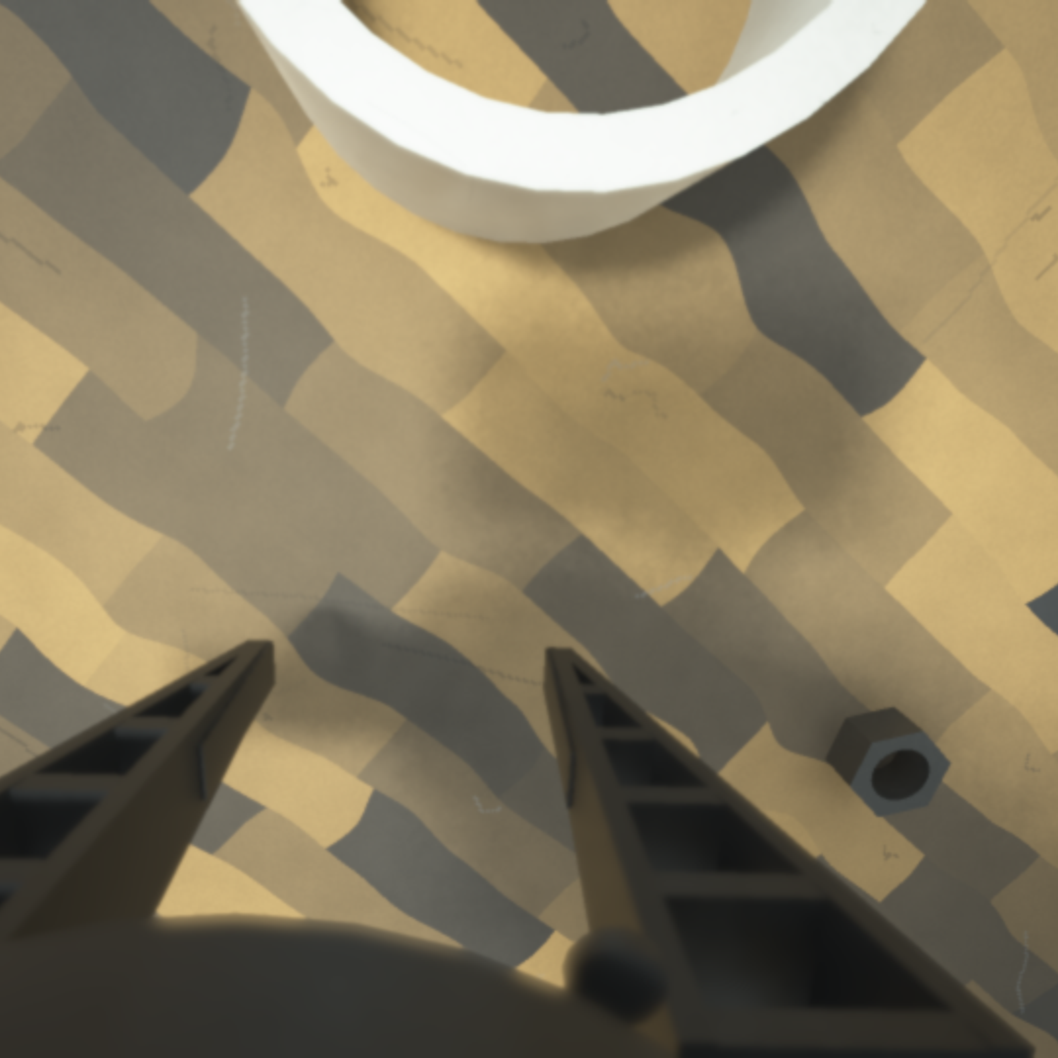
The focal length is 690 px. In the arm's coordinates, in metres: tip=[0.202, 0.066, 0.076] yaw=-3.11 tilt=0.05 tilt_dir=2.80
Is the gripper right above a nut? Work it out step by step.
Nut: at (898, 774)
Spot straight below the gripper: (415, 598)
Offset right in the picture ≈ 0.109 m
Offset up in the picture ≈ -0.039 m
Picture right, in the arm's axes = (cos(yaw), sin(yaw)) = (cos(-3.11), sin(-3.11)) = (-1.000, -0.032)
Picture up, in the arm's axes = (-sin(yaw), cos(yaw)) = (0.032, -1.000)
Move = offset right · picture right + offset up · picture up = 0.109 · (-1.000, -0.032) + (-0.039) · (0.032, -1.000) = (-0.110, 0.036) m
Target = tip + move = (0.202, 0.066) + (-0.110, 0.036) = (0.092, 0.102) m
Distance to move = √((-0.110)² + 0.036²) = 0.116 m
Lined up (within 0.02 m)? 0.116 ≥ 0.02, so no
